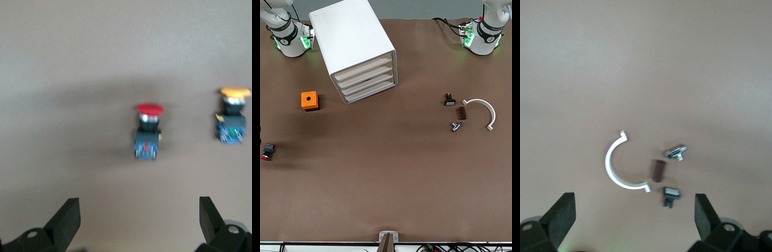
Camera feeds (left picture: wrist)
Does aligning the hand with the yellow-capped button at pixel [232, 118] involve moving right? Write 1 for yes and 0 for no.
1
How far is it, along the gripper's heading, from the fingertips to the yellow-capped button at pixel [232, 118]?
approximately 0.121 meters
